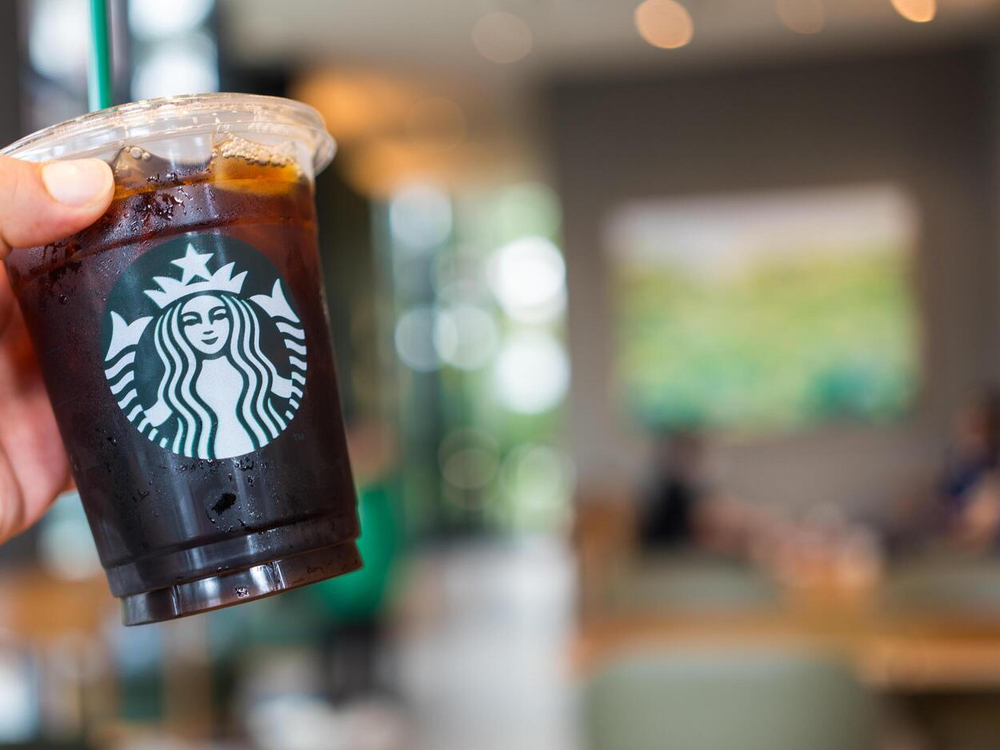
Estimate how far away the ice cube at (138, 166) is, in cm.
66.2
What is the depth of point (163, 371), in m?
0.652
